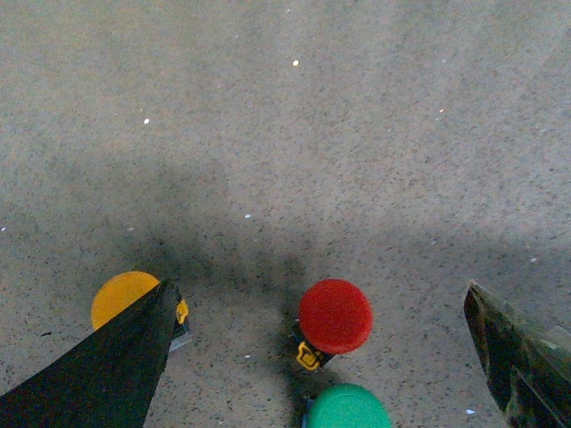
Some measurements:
horizontal and vertical TCP correction for the yellow button @ column 120, row 297: 0.093 m to the left, then 0.057 m down.
the green button @ column 348, row 409 depth from viewpoint: 0.150 m.
the yellow button @ column 120, row 297 forward offset from fingertips along the tool axis: 0.060 m.
lateral gap from the fingertips to the green button @ column 348, row 409: 0.018 m to the right.
the red button @ column 335, row 316 ahead of fingertips along the gripper's pointing direction: 0.048 m.
